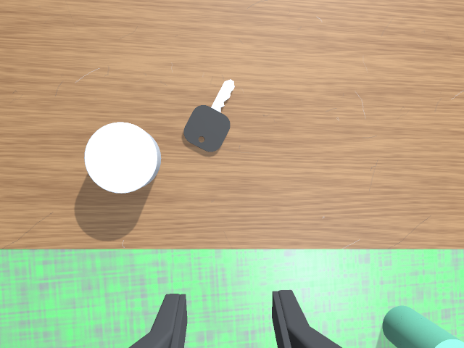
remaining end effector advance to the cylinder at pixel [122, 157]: 9.8 cm
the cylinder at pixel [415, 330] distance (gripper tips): 16.2 cm
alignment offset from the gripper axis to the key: Left 1.0 cm / up 4.1 cm
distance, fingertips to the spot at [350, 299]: 16.2 cm
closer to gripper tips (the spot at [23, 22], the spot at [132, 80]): The spot at [132, 80]
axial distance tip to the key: 13.4 cm
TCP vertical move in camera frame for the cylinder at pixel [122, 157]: Up
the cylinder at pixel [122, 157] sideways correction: Left 5.7 cm
